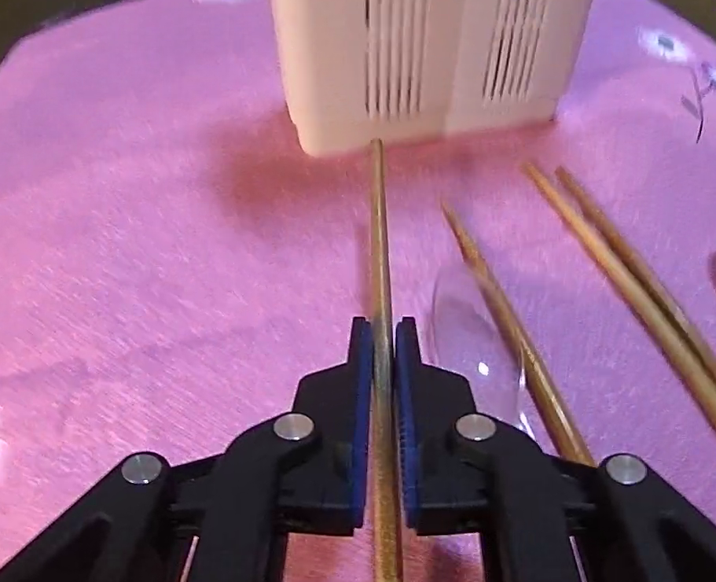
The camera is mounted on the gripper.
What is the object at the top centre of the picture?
a white container with vertical slots
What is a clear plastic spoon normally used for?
eating or scooping food
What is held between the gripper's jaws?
a wooden chopstick
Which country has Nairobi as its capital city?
Kenya
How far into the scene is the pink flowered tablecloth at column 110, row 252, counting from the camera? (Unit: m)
0.180 metres
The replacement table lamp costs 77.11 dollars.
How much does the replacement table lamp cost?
77.11 dollars
